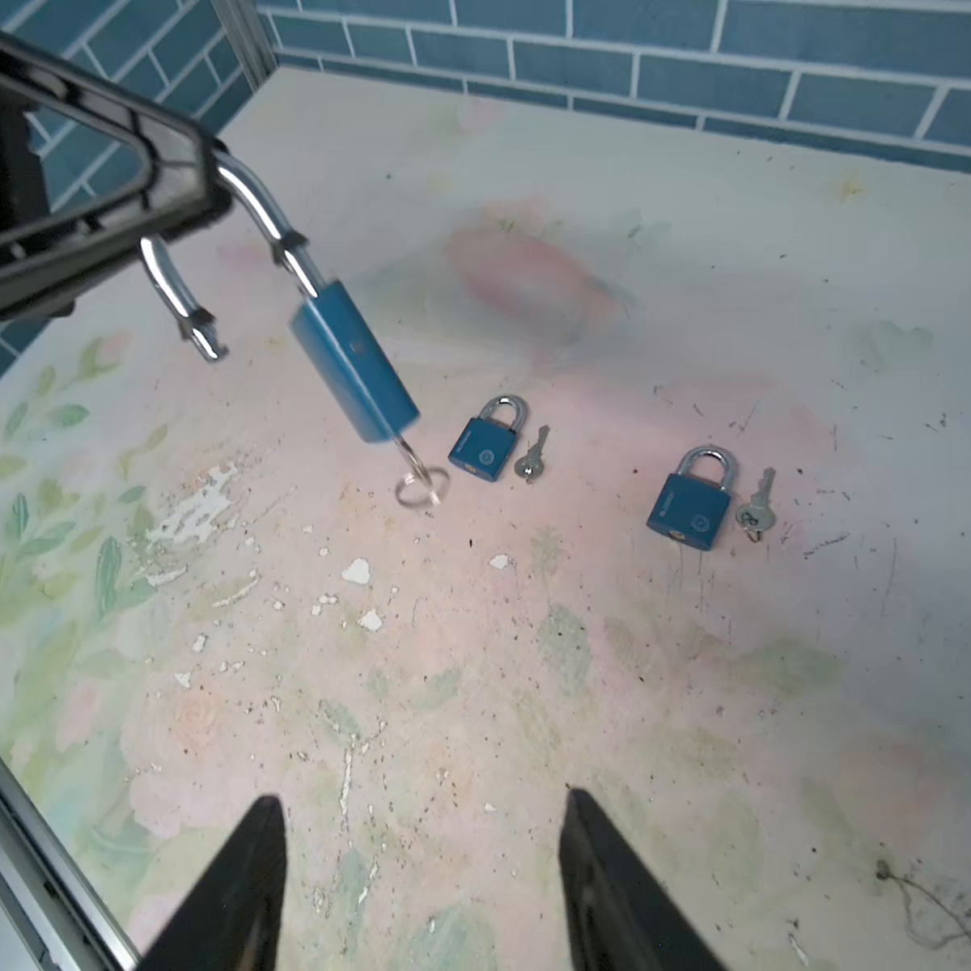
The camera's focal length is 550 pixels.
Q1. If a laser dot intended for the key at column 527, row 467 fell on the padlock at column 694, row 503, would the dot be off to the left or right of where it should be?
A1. right

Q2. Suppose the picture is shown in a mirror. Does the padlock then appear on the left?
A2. yes

